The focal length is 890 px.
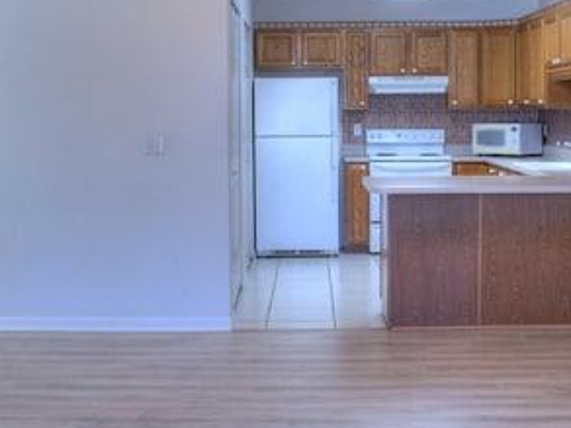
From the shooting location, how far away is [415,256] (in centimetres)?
536

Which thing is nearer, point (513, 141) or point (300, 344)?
point (300, 344)

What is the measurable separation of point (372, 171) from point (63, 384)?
14.3 feet

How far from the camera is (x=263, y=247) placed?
317 inches

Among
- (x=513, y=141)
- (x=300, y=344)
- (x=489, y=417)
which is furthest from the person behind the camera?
(x=513, y=141)

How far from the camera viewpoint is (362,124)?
28.3ft

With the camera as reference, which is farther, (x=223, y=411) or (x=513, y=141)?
(x=513, y=141)

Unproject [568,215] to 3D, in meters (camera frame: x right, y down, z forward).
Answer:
(1.70, 0.01, 5.32)

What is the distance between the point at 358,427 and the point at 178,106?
240cm

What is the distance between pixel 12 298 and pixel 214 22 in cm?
209

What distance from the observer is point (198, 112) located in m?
5.31

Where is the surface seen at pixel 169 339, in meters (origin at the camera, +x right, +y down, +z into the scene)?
(-0.69, 0.74, 5.26)

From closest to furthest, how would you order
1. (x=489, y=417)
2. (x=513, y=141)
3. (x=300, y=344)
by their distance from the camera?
(x=489, y=417), (x=300, y=344), (x=513, y=141)

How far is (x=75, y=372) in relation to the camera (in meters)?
4.60

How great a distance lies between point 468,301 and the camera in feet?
17.7

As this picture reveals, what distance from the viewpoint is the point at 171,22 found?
5267 mm

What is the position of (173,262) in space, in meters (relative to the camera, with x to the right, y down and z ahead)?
(-0.69, 0.30, 5.43)

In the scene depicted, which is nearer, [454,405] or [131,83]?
[454,405]

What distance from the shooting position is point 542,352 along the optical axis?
485cm

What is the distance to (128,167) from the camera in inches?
211

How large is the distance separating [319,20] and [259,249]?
7.50 feet

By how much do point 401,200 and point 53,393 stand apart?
2.28 meters

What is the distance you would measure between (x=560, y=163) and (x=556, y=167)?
0.43 metres
